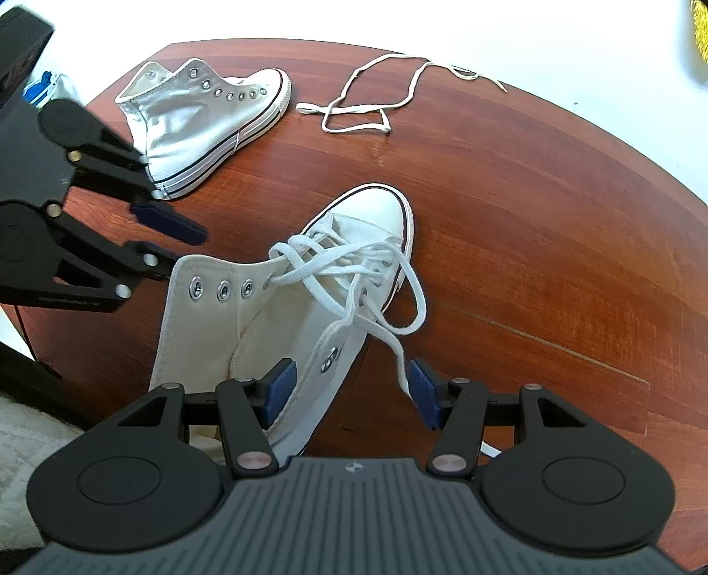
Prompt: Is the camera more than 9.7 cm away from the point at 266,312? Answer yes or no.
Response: Yes

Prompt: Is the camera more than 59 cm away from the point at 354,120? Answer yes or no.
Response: No

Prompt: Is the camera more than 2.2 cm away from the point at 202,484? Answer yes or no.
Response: Yes

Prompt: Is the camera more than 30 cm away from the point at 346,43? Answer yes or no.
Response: Yes

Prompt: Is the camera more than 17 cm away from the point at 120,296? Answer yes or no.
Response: No

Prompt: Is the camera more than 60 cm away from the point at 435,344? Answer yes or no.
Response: No

